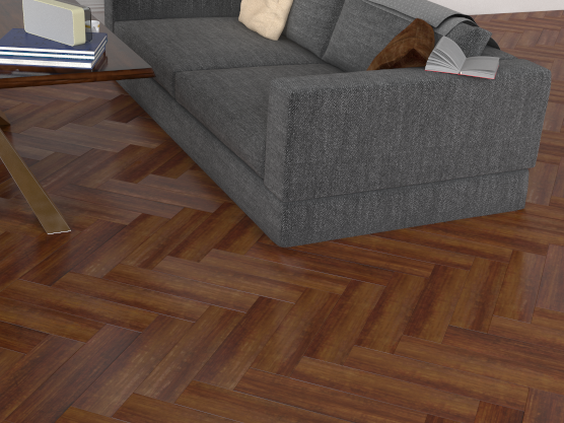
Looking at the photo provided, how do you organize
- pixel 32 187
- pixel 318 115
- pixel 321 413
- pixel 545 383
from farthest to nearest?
pixel 32 187
pixel 318 115
pixel 545 383
pixel 321 413

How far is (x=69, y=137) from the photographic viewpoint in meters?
4.62

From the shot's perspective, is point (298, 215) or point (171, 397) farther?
point (298, 215)

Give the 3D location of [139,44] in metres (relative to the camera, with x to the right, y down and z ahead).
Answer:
(-0.79, -0.93, 5.03)

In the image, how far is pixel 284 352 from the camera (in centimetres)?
292

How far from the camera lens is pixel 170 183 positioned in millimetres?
4147

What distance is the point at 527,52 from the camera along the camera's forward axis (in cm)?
677

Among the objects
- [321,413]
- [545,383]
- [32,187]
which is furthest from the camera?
[32,187]

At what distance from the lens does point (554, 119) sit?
5.33 m

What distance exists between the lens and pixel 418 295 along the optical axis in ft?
10.9

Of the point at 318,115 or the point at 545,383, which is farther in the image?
the point at 318,115

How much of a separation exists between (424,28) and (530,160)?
2.44 ft

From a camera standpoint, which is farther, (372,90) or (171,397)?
(372,90)

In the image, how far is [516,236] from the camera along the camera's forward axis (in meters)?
3.83

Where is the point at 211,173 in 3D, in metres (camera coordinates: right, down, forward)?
(-0.33, -0.17, 4.21)

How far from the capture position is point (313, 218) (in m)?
3.62

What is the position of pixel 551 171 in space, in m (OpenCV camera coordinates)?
(1.35, -0.20, 4.55)

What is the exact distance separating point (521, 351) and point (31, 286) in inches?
68.1

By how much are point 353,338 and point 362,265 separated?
0.54 m

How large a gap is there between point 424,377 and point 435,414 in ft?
0.62

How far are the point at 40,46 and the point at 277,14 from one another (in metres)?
2.20

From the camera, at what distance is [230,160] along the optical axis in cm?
398

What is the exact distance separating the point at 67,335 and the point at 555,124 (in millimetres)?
3374
